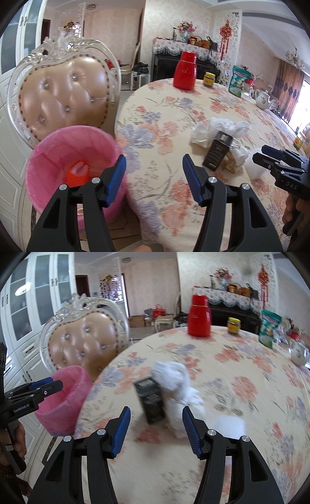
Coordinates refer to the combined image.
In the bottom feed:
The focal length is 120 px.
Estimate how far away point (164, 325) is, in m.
2.951
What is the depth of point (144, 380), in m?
0.204
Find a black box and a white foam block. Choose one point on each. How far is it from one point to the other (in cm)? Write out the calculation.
Black box: at (151, 398), depth ~ 18.8 cm
White foam block: at (228, 424), depth ~ 14.4 cm
Gap across the image ~ 12.0 cm
Depth gap = 18.8 - 14.4 = 4.4 cm
Straight-line distance = sqrt(gap across the image**2 + depth gap**2) = sqrt(12.0**2 + 4.4**2) = 12.8 cm
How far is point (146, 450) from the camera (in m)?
0.185
